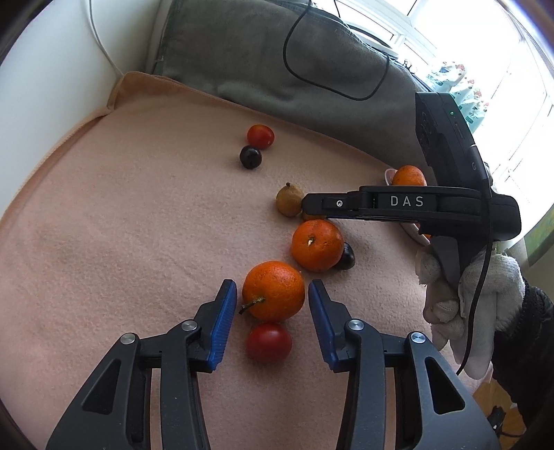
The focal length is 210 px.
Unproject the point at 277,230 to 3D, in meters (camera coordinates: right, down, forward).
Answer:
(0.003, 0.001, 0.180)

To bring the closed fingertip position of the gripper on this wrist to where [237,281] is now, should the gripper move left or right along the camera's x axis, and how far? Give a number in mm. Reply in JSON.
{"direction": "left", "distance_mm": 23}

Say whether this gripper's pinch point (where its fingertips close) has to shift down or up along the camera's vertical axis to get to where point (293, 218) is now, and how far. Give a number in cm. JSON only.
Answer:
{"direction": "up", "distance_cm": 4.5}

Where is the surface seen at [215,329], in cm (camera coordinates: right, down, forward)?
(-2.3, 3.9, 7.5)

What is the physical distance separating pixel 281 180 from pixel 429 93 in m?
0.170

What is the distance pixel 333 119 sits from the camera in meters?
0.284

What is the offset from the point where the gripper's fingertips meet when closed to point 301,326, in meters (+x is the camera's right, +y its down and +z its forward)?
(0.019, 0.031, 0.003)

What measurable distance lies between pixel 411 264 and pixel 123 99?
445 millimetres

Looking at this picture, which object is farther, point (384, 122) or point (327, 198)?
point (384, 122)

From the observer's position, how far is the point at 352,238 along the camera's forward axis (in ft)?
0.694

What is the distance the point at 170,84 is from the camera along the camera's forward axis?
0.223 metres

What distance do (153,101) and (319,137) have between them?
26.1 cm

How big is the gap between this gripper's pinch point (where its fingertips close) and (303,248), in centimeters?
3.9

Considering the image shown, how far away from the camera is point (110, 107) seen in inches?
7.36

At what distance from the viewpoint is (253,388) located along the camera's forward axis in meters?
0.097

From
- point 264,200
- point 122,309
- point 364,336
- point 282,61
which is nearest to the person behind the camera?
point 364,336

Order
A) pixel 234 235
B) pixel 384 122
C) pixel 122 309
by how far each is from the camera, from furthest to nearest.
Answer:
pixel 384 122 > pixel 234 235 > pixel 122 309

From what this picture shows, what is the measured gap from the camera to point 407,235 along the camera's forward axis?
26.3 cm

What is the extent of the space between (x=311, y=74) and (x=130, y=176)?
0.870ft

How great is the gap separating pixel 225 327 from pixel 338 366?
0.051m

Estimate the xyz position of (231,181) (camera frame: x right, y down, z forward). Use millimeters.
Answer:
(-40, -46, 194)

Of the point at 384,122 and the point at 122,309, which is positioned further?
the point at 384,122

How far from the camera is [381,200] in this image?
117 mm

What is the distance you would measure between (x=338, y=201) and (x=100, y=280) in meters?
0.176

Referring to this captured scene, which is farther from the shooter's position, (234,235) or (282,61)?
(282,61)

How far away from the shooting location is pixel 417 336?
61mm

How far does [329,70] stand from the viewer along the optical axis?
23.2cm
